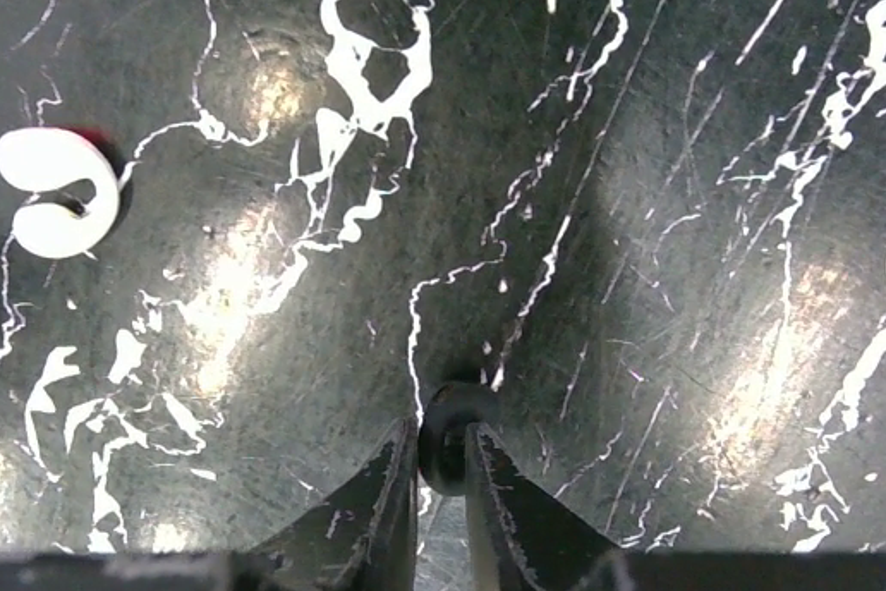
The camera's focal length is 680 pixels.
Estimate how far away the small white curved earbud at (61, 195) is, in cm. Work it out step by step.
Real size ~ 2.8 cm
Edges: (45, 128), (76, 255)
Size in pixels = sqrt((76 - 45)**2 + (255 - 128)**2) = 131 px
Distance = focal length * real size / size in pixels = 680 * 2.8 / 131 = 14.5 cm
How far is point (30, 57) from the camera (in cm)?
14.6
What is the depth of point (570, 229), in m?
0.15
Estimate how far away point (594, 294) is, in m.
0.15
